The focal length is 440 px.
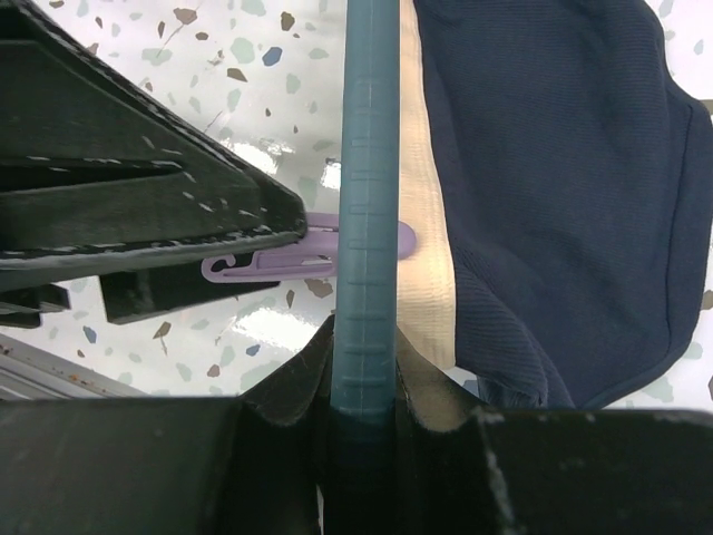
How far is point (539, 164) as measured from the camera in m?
0.259

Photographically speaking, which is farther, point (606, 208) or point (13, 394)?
point (13, 394)

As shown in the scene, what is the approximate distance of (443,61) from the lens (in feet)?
0.905

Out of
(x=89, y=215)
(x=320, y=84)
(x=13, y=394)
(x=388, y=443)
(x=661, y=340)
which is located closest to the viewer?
(x=388, y=443)

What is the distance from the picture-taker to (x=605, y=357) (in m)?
0.247

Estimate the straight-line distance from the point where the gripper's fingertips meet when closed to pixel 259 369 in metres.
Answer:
0.183

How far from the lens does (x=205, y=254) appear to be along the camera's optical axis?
11.4cm

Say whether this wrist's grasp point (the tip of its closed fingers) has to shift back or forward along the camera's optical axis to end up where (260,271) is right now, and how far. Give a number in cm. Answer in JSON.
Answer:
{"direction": "forward", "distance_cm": 4.7}

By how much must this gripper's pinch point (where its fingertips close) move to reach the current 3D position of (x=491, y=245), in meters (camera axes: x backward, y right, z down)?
(-0.105, 0.075, -0.034)

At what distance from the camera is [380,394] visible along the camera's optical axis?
85 millimetres

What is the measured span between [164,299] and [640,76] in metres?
0.270

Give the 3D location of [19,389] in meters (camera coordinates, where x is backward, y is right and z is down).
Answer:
(-0.355, -0.284, 0.095)

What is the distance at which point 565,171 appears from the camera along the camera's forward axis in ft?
0.837

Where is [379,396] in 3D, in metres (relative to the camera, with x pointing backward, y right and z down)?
(-0.085, 0.003, 0.024)

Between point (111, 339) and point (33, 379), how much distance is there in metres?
0.084

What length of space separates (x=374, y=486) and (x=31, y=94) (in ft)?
0.385

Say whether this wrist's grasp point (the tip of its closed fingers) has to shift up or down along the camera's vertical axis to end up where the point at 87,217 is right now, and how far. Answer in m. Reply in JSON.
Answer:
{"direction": "up", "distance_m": 0.031}

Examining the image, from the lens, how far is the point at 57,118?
104 mm

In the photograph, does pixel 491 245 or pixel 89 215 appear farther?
pixel 491 245

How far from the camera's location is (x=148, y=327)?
0.329 meters

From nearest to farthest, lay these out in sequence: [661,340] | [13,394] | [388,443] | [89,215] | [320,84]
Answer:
[388,443], [89,215], [661,340], [320,84], [13,394]

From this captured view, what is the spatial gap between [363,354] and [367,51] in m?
0.062

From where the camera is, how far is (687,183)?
0.800ft

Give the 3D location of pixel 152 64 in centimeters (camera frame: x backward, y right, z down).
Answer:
(-33.1, -16.3, -16.1)

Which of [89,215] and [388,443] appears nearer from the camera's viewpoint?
[388,443]

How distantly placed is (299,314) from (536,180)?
17.5 centimetres

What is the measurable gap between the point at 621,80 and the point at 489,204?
96 mm
